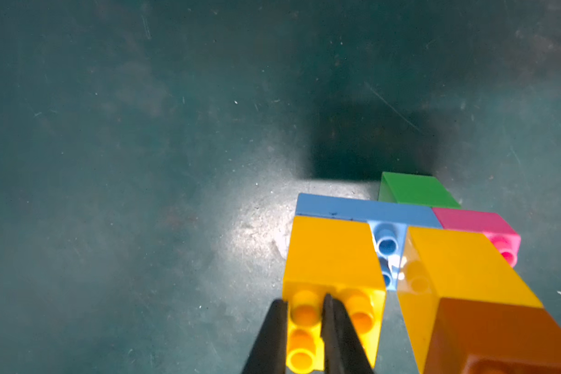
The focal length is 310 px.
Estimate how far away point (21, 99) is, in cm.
17.3
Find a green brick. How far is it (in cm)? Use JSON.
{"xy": [401, 188], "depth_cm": 15.4}
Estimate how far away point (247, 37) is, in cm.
16.2
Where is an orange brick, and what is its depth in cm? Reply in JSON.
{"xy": [506, 366], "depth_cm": 7.2}
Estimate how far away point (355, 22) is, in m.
0.159
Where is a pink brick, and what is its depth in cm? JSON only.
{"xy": [460, 220], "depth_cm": 12.7}
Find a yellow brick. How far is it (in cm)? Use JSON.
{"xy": [331, 253], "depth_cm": 10.3}
